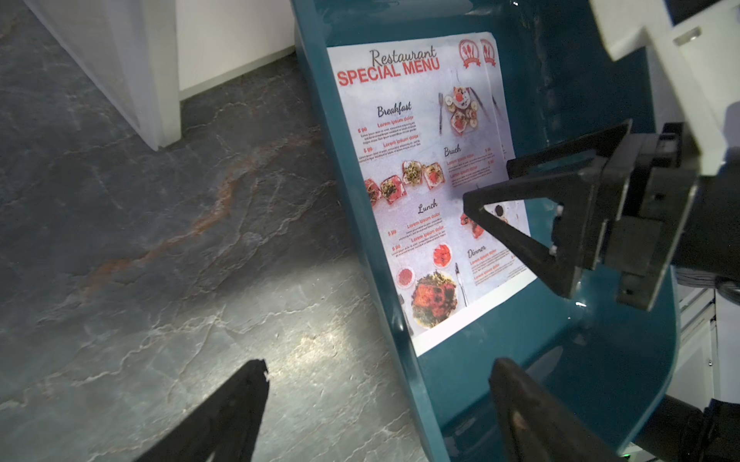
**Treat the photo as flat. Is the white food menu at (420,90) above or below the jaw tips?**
The white food menu at (420,90) appears above the jaw tips in the photo.

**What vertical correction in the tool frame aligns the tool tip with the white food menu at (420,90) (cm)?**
The gripper should go 8.6 cm up.

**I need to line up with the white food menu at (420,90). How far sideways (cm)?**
About 3.4 cm to the right, I think.

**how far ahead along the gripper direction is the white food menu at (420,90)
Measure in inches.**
It's 5.8 in.

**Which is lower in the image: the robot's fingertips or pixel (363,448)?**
Pixel (363,448) is lower in the image.

